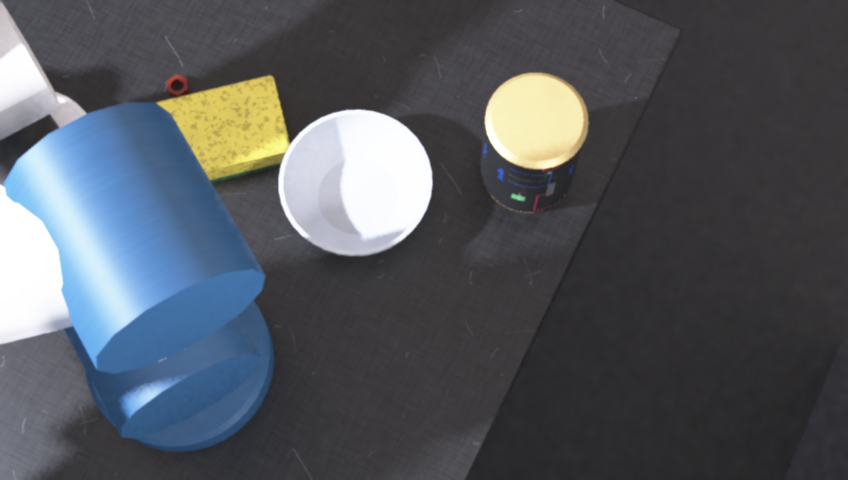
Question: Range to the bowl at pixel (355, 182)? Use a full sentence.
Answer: The camera is separated from the bowl at pixel (355, 182) by 42.1 inches.

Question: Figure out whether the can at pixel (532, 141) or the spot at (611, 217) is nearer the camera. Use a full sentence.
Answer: In the comparison between the spot at (611, 217) and the can at pixel (532, 141), the closer to the camera is the can at pixel (532, 141).

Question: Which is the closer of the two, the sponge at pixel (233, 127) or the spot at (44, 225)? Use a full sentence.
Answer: For the sponge at pixel (233, 127) versus the spot at (44, 225), closer to the camera is the spot at (44, 225).

